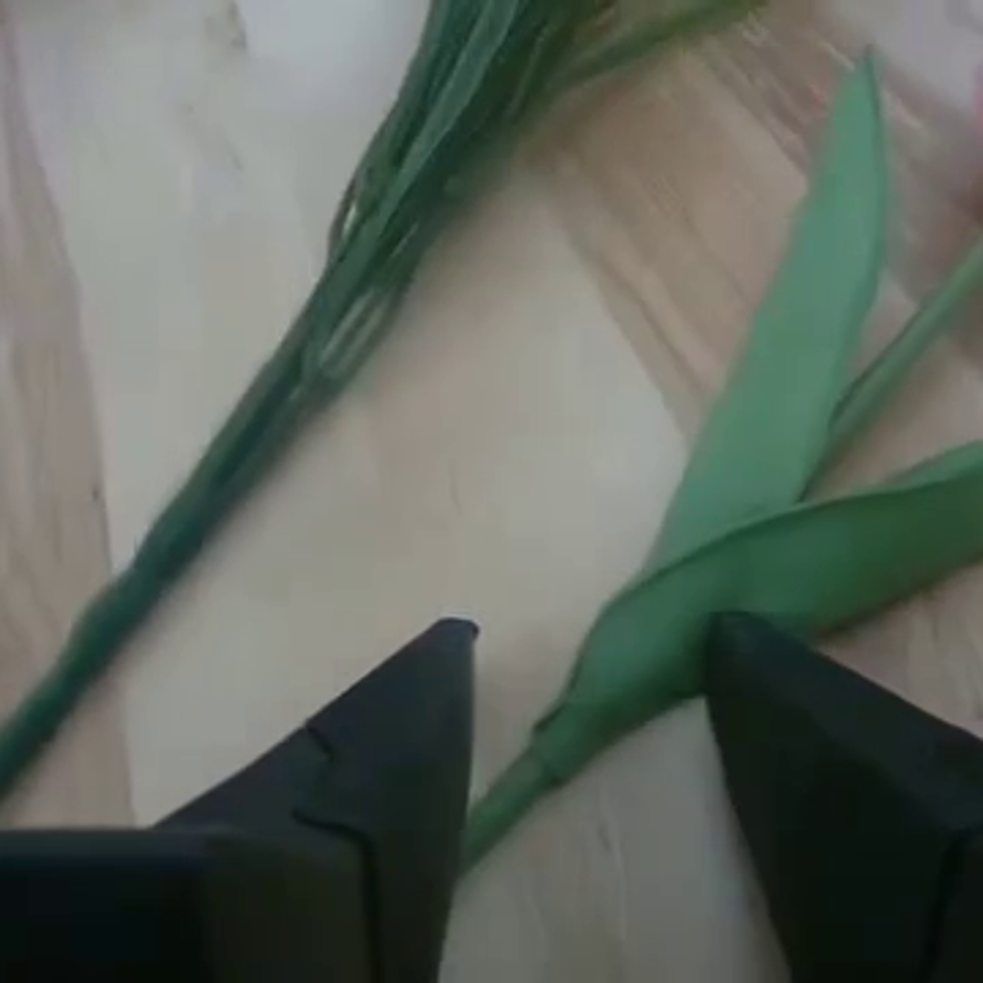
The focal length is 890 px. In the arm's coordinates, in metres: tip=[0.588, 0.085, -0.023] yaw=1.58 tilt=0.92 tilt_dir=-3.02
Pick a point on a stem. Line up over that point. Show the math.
Stem: pixel (869, 405)
Where the gripper would land: (596, 645)
Gap right in the picture ≈ 0.036 m
Gap up in the picture ≈ 0.027 m
Picture right, in the arm's axes = (cos(yaw), sin(yaw)) = (cos(1.58), sin(1.58)) = (-0.009, 1.000)
Picture up, in the arm's axes = (-sin(yaw), cos(yaw)) = (-1.000, -0.009)
Move = gap right × picture right + gap up × picture up = 0.036 × (-0.009, 1.000) + 0.027 × (-1.000, -0.009) = (-0.027, 0.036) m
Goal = tip + move = (0.588, 0.085) + (-0.027, 0.036) = (0.561, 0.121) m
Distance to move = √((-0.027)² + 0.036²) = 0.045 m
Lined up already (within 0.02 m)? 0.045 ≥ 0.02, so no
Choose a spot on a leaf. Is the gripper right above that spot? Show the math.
Leaf: pixel (825, 561)
Where the gripper would land: (596, 645)
Gap right in the picture ≈ 0.027 m
Gap up in the picture ≈ 0.005 m
Picture right, in the arm's axes = (cos(yaw), sin(yaw)) = (cos(1.58), sin(1.58)) = (-0.009, 1.000)
Picture up, in the arm's axes = (-sin(yaw), cos(yaw)) = (-1.000, -0.009)
Move = gap right × picture right + gap up × picture up = 0.027 × (-0.009, 1.000) + 0.005 × (-1.000, -0.009) = (-0.005, 0.027) m
Goal = tip + move = (0.588, 0.085) + (-0.005, 0.027) = (0.583, 0.112) m
Distance to move = √((-0.005)² + 0.027²) = 0.027 m
Lined up (within 0.02 m)? 0.027 ≥ 0.02, so no
